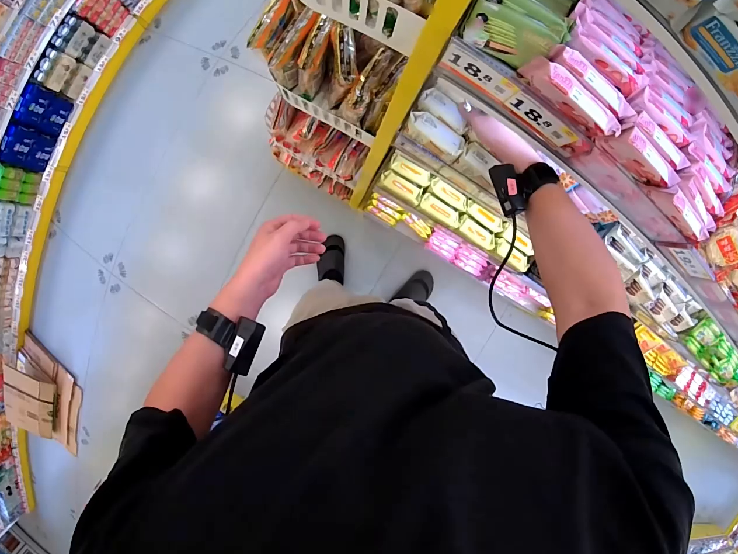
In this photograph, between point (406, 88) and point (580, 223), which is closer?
point (580, 223)

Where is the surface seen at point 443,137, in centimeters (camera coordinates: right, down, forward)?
(12.0, -22.6, 54.3)

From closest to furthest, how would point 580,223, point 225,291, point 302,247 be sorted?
point 580,223
point 225,291
point 302,247

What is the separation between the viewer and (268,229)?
1.623ft

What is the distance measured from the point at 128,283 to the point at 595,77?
2.059 m

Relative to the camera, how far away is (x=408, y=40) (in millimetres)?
366

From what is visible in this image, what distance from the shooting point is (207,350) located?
1.335 feet

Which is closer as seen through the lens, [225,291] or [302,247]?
[225,291]

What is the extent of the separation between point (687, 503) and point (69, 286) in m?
2.462

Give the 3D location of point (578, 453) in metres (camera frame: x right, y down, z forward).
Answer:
(0.143, 0.124, 0.196)

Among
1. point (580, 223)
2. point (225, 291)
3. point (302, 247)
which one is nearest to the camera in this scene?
point (580, 223)

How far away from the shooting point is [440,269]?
5.228 ft

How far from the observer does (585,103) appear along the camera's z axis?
0.925ft

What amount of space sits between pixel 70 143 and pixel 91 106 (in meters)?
0.231

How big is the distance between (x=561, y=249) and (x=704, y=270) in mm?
284

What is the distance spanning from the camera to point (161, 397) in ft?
1.210

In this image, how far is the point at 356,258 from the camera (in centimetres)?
156.9

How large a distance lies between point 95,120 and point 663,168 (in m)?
2.331

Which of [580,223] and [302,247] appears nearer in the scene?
[580,223]

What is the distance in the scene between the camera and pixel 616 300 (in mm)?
339

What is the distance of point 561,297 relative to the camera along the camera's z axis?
39.4 centimetres

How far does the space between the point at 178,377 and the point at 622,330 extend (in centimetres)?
50.4

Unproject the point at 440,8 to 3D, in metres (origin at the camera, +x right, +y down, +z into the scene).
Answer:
(0.072, -0.285, 0.297)
